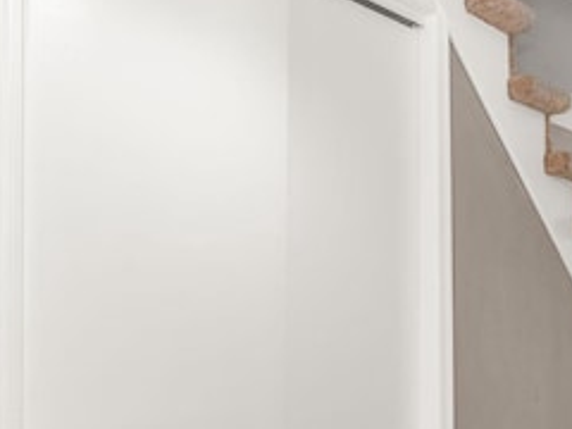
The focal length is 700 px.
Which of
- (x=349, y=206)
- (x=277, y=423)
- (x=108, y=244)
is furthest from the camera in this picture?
(x=349, y=206)

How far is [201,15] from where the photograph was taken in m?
1.44

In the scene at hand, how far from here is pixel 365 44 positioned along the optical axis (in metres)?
1.91

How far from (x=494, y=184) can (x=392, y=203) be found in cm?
51

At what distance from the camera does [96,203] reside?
4.04ft

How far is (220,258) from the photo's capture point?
1428 millimetres

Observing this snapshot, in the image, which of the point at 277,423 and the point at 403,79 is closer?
the point at 277,423

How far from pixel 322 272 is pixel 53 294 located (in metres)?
0.74

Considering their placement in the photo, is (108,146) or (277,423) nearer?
(108,146)

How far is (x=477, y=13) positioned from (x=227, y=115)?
1.18m

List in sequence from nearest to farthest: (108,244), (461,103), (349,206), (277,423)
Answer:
(108,244) → (277,423) → (349,206) → (461,103)

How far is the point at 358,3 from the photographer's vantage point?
1.91 meters

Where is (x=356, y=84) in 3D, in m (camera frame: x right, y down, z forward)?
(0.19, -0.34, 1.86)

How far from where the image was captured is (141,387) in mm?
1271

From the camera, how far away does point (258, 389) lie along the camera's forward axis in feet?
4.87

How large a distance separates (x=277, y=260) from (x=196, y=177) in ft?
0.92

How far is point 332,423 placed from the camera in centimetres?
172

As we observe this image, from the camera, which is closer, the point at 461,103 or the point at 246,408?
the point at 246,408

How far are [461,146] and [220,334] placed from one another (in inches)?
42.7

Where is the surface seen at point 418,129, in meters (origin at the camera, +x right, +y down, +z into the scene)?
(0.38, -0.24, 2.04)

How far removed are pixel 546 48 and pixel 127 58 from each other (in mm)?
2962

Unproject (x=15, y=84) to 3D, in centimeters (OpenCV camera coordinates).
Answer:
(-43, -20, 113)

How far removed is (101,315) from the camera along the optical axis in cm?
122
